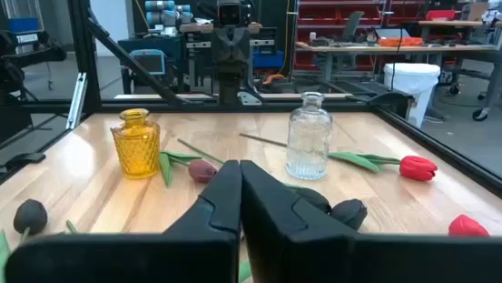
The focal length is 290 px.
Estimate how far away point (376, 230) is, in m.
0.34
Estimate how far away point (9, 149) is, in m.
2.52
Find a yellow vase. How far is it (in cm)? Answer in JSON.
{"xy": [135, 134], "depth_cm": 43.6}
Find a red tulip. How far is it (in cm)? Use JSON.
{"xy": [418, 168], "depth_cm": 43.2}
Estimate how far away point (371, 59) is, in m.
3.59
